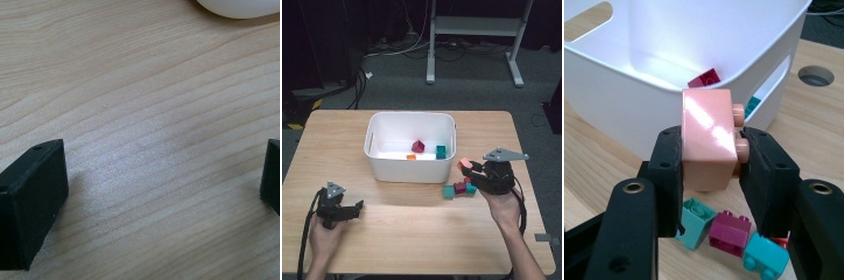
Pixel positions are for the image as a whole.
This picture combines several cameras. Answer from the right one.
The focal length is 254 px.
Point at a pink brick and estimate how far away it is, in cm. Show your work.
Pixel: (709, 137)
Endpoints: (714, 90), (714, 189)
Span in pixels = 189 - 90 = 99 px
Physical span ≈ 4.0 cm
Distance from the camera = focal length · physical span / span in pixels = 254 · 4.0 / 99 = 10.3 cm
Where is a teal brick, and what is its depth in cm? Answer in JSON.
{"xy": [695, 222], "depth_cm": 22.1}
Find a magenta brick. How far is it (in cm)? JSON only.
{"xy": [730, 231], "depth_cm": 21.1}
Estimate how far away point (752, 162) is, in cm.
8.9
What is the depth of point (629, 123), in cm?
23.0
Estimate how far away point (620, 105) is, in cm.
21.3
